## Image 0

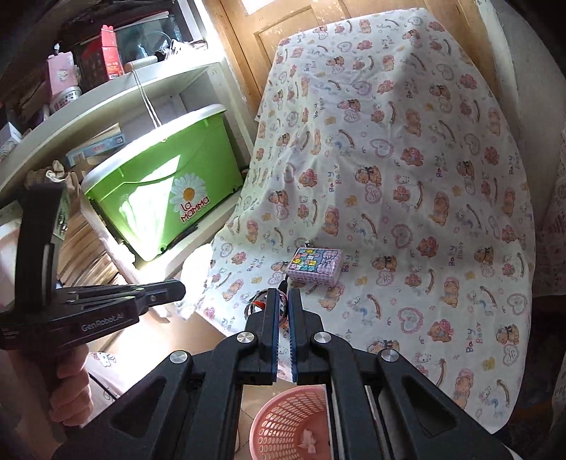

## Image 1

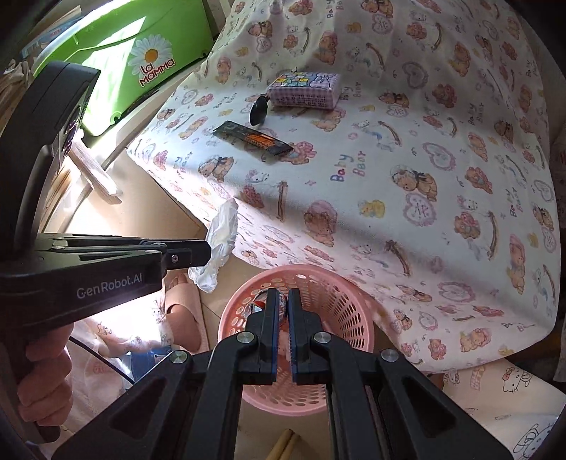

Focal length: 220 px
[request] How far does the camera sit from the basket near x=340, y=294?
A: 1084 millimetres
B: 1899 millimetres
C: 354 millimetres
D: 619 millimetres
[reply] C
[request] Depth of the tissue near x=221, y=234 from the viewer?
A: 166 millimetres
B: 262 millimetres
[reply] A
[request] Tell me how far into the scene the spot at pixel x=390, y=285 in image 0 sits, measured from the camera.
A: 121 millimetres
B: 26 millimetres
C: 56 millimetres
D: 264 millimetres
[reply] D
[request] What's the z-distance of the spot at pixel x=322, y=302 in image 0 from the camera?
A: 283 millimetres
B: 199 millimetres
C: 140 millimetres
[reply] A
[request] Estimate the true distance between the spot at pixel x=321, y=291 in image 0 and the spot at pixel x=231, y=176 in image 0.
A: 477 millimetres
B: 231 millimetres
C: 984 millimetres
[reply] A
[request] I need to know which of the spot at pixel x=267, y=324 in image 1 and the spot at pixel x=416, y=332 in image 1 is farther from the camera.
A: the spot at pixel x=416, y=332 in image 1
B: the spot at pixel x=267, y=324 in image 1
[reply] A
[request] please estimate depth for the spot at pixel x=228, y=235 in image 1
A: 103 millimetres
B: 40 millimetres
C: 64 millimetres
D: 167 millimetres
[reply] D
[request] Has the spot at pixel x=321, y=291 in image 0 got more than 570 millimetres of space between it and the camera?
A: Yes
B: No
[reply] B
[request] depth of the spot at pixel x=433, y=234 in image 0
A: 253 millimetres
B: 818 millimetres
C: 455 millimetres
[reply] A
